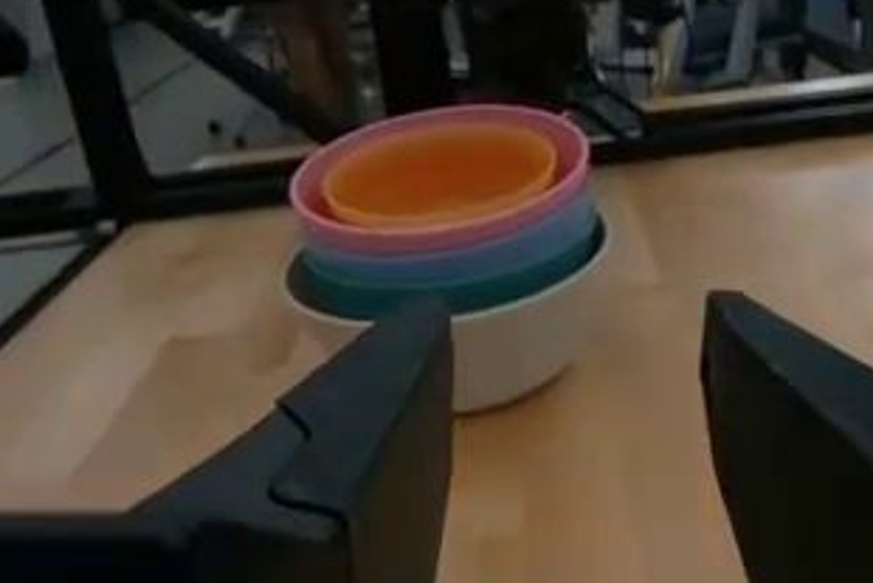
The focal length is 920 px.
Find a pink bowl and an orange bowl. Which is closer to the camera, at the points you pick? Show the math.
Pink bowl: pixel (333, 237), depth ~ 41.2 cm
Orange bowl: pixel (437, 176), depth ~ 50.3 cm
Compare the depths: 41.2 < 50.3
Closer: pink bowl
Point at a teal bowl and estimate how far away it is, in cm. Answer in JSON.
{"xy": [350, 299], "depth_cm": 41.1}
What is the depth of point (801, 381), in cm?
7.9
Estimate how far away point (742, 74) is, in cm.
215.0
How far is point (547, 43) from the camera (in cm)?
72.9
